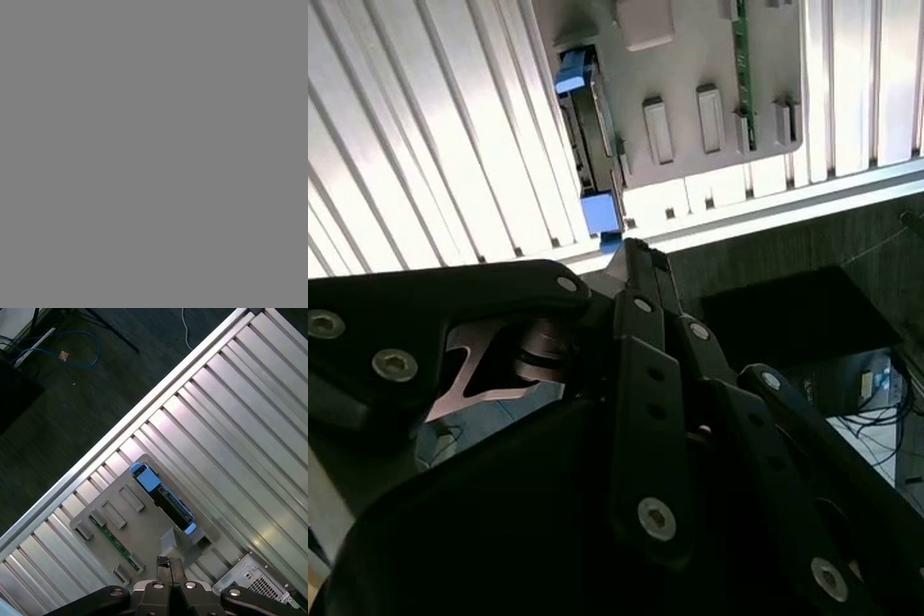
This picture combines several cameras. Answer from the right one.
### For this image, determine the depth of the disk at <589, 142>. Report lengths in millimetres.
313 mm

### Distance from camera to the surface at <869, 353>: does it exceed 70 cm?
Yes

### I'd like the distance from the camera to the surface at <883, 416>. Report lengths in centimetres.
134.9 cm

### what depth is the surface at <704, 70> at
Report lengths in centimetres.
42.8 cm

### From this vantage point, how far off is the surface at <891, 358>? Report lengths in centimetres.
123.4 cm

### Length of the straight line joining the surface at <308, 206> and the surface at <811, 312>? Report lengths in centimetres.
122.9 cm

